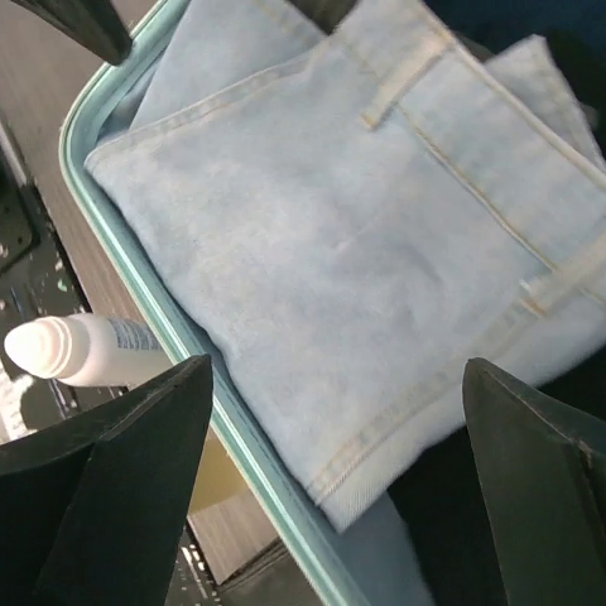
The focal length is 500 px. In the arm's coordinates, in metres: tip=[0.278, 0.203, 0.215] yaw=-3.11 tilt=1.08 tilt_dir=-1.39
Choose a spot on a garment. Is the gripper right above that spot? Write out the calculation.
Garment: at (368, 221)
Going straight down, the gripper lands at: (401, 381)
Gap right in the picture ≈ -0.013 m
Gap up in the picture ≈ 0.085 m
Picture right, in the arm's axes = (cos(yaw), sin(yaw)) = (cos(-3.11), sin(-3.11)) = (-1.000, -0.032)
Picture up, in the arm's axes = (-sin(yaw), cos(yaw)) = (0.032, -1.000)
Move = gap right · picture right + gap up · picture up = -0.013 · (-1.000, -0.032) + 0.085 · (0.032, -1.000) = (0.016, -0.085) m
New position = tip + move = (0.278, 0.203) + (0.016, -0.085) = (0.294, 0.118) m
Length of the move = √(0.016² + (-0.085)²) = 0.086 m
Lined up (within 0.02 m)? 0.086 ≥ 0.02, so no
